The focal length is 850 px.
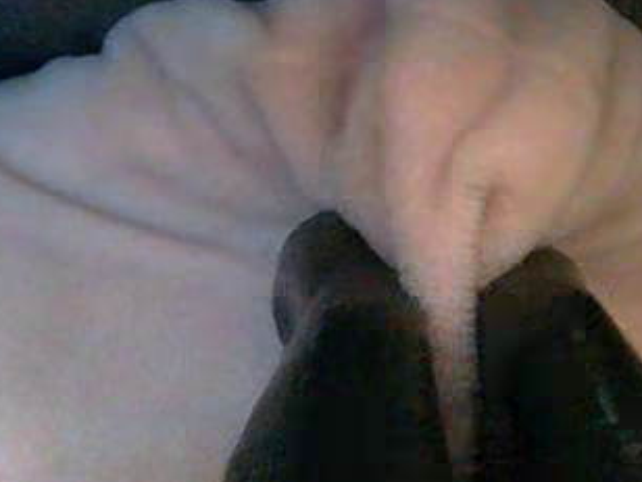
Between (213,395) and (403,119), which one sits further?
(213,395)

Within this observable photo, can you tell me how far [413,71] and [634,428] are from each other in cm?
3.9

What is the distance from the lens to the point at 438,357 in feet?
0.248

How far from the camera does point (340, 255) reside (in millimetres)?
78

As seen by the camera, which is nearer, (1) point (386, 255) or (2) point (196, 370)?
(1) point (386, 255)

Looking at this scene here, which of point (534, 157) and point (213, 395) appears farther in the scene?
point (213, 395)

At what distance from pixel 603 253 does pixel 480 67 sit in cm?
3.4

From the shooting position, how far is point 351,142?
8.5cm

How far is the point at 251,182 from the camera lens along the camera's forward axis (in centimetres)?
10.5

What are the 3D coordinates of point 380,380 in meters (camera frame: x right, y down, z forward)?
(0.005, 0.011, 0.065)

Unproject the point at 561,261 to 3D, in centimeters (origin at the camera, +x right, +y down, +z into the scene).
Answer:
(2.3, 0.2, 7.9)

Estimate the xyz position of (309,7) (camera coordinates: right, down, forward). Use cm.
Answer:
(-0.1, -2.7, 9.7)

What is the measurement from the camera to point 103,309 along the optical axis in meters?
0.111

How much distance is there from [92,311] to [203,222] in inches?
0.75

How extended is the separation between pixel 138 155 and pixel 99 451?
1.50 inches

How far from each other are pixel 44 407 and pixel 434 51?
0.216ft

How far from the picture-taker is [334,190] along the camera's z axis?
0.087 m

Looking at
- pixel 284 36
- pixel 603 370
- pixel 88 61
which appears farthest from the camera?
pixel 88 61

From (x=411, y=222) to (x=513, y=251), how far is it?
10 millimetres

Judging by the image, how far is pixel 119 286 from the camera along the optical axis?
4.37 inches

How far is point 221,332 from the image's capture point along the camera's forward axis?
0.107 meters

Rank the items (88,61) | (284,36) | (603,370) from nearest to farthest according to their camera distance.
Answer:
1. (603,370)
2. (284,36)
3. (88,61)

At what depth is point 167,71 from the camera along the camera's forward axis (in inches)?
4.28
